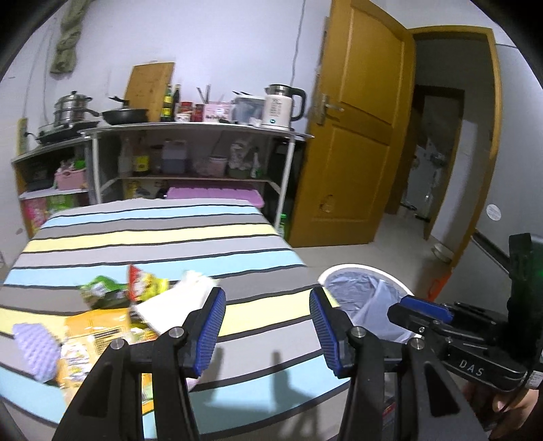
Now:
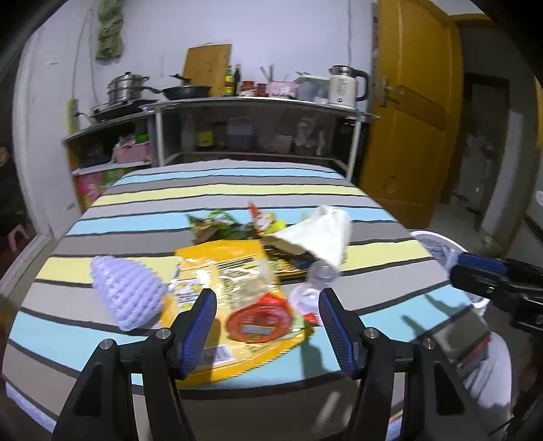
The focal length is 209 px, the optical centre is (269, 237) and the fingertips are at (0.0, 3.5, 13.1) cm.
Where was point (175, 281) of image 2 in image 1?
[65, 346]
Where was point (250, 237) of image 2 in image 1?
[125, 304]
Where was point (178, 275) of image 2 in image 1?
[66, 342]
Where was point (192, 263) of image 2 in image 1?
[76, 332]
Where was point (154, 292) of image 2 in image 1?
[53, 355]
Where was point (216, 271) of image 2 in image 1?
[93, 340]
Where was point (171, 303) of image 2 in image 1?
[63, 366]
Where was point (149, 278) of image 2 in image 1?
[49, 342]
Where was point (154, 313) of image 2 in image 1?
[55, 372]
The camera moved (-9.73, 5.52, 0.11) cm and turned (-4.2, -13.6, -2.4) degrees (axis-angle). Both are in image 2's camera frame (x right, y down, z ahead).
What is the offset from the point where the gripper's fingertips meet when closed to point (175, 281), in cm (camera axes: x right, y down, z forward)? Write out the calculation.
In image 1: (65, 346)
Lens distortion: too large to triangulate
Depth ≈ 16.0 cm
Right of the camera ≈ -7.8 cm
Down from the camera ≈ 3.7 cm
Offset = (right, down, depth) - fingertips = (-7.8, 3.7, 16.0) - (0.0, 3.5, 13.1) = (-7.8, 0.2, 2.9) cm
Is that point where the fingertips would close? no
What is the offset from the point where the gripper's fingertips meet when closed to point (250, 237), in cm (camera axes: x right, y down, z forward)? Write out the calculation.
In image 1: (125, 304)
Lens distortion: too large to triangulate
Depth ≈ 22.1 cm
Right of the camera = (x - centre x) · depth / focal length = (250 - 269) · 22.1 / 209 = -2.0 cm
Down from the camera = (y - centre y) · depth / focal length = (237 - 237) · 22.1 / 209 = 0.0 cm
Offset = (right, down, depth) - fingertips = (-2.0, 0.0, 22.1) - (0.0, 3.5, 13.1) = (-2.0, -3.5, 9.0) cm
Is that point where the fingertips would close? no
